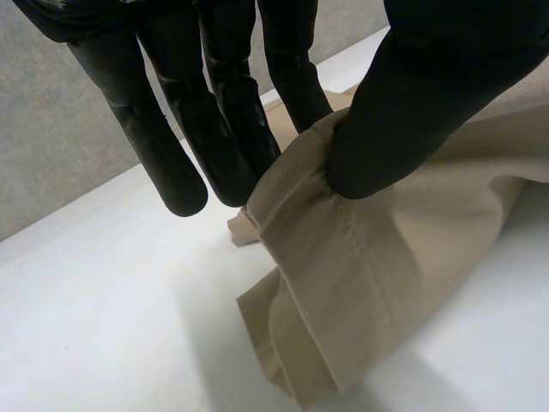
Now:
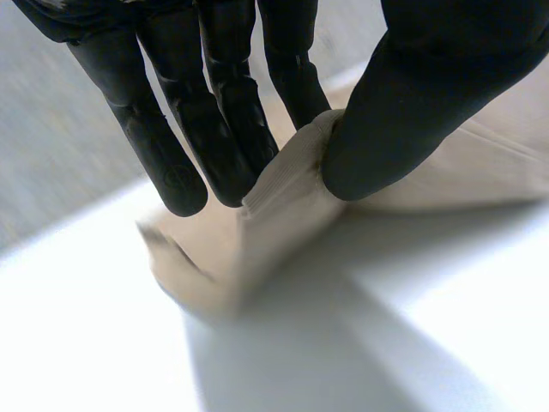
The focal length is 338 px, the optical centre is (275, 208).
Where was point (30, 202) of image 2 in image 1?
[26, 194]
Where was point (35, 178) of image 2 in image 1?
[29, 170]
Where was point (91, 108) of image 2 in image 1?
[81, 102]
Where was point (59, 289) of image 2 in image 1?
[73, 273]
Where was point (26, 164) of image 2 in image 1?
[20, 157]
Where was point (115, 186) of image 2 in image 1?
[107, 176]
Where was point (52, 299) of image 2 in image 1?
[68, 282]
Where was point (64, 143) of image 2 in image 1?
[56, 137]
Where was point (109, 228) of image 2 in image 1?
[110, 217]
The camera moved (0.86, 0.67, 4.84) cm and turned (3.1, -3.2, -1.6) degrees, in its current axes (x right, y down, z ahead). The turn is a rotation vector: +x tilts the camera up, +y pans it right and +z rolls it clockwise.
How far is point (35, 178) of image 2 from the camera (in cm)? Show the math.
Same point in image 1: (29, 170)
Lens distortion: small
Corrected for the turn = (29, 170) rotated by (-3.1, 3.2, 1.6) degrees = (59, 183)
Disparity in x = 59 - 35 = 24 px
Pixels from centre = 59 - 275 = -216 px
Depth = (focal length * move right - pixels from centre * move ahead) / disparity = (338 * 0.86 - (-216) * 4.84) / 24 = (290.68 - (-1045.44)) / 24 = 1336.12 / 24 = 55.7 cm
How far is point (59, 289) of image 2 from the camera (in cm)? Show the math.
Same point in image 1: (73, 273)
Lens distortion: small
Corrected for the turn = (73, 273) rotated by (-3.1, 3.2, 1.6) degrees = (94, 285)
Disparity in x = 94 - 59 = 35 px
Pixels from centre = 94 - 275 = -181 px
Depth = (focal length * move right - pixels from centre * move ahead) / disparity = (338 * 0.86 - (-181) * 4.84) / 35 = (290.68 - (-876.04)) / 35 = 1166.72 / 35 = 33.3 cm
